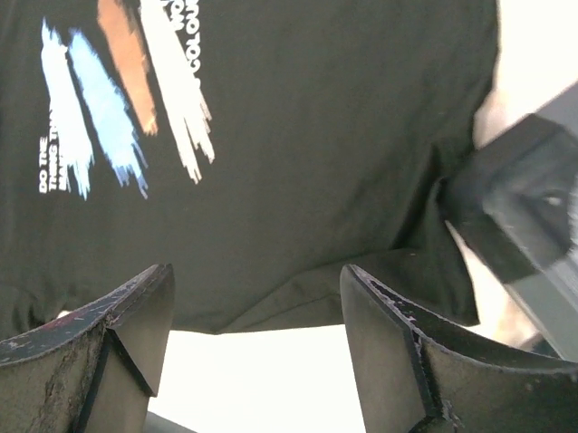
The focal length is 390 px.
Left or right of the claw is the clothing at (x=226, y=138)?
left
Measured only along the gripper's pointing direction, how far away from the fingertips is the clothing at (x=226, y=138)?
about 18.5 centimeters
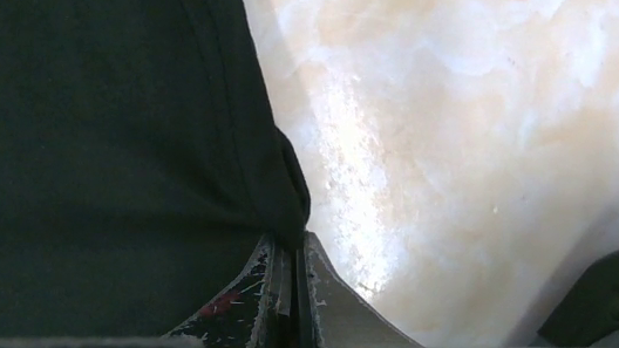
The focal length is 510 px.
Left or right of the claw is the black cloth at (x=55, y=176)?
left
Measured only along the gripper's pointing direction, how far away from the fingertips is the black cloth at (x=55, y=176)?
about 1.0 centimeters
